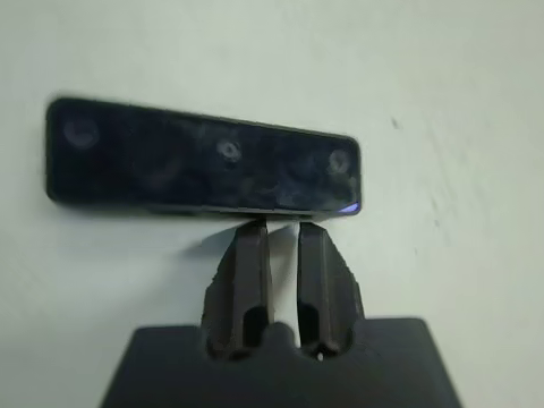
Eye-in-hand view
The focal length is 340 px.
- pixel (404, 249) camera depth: 13.3 centimetres
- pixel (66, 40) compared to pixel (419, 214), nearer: pixel (66, 40)
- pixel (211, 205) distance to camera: 10.3 centimetres
